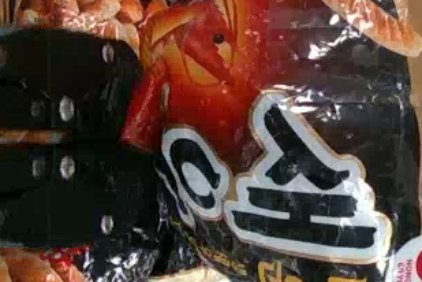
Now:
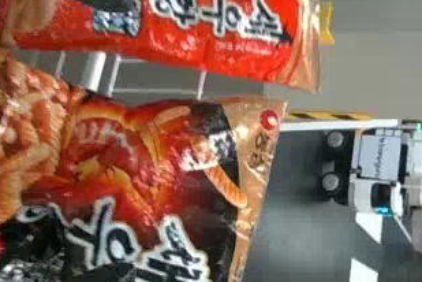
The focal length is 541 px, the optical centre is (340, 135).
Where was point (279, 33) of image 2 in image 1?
out of view
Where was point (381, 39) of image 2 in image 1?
out of view
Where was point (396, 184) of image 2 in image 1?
out of view
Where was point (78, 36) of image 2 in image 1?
out of view
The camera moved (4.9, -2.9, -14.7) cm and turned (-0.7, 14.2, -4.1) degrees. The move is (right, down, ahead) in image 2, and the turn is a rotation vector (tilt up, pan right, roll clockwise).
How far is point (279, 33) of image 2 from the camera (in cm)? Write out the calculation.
Same point in image 1: out of view, so can't triangulate
Depth by eye ≈ 38.5 cm
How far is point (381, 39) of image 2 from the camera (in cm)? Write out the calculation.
Same point in image 1: out of view, so can't triangulate
Depth by eye ≈ 160.3 cm
